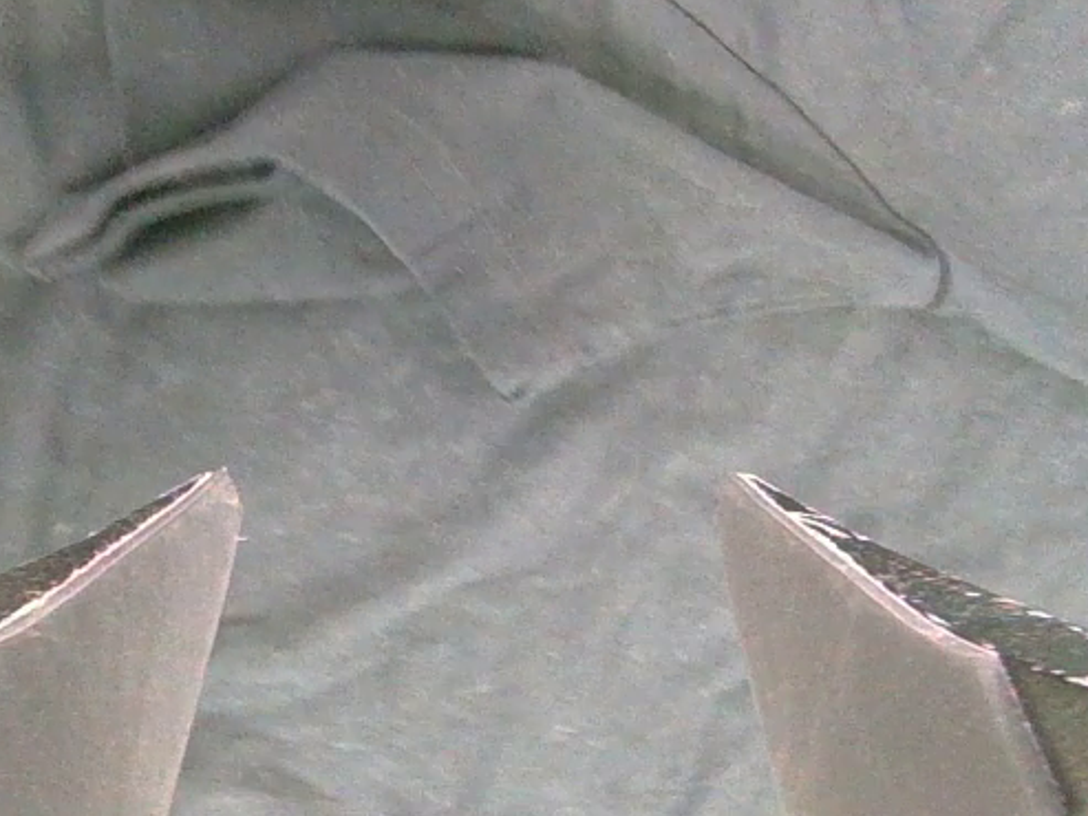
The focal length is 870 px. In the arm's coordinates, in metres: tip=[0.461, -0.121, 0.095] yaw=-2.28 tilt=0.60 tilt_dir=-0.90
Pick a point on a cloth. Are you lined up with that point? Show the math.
Cloth: pixel (488, 201)
Where the gripper would land if it went straight down: (437, 372)
Error right in the picture ≈ 0.013 m
Error up in the picture ≈ 0.043 m
Picture right, in the arm's axes = (cos(yaw), sin(yaw)) = (cos(-2.28), sin(-2.28)) = (-0.651, -0.759)
Picture up, in the arm's axes = (-sin(yaw), cos(yaw)) = (0.759, -0.651)
Move = error right × picture right + error up × picture up = 0.013 × (-0.651, -0.759) + 0.043 × (0.759, -0.651) = (0.024, -0.038) m
Target = tip + move = (0.461, -0.121) + (0.024, -0.038) = (0.485, -0.159) m
Distance to move = √(0.024² + (-0.038)²) = 0.045 m
Lined up (within 0.02 m)? 0.045 ≥ 0.02, so no
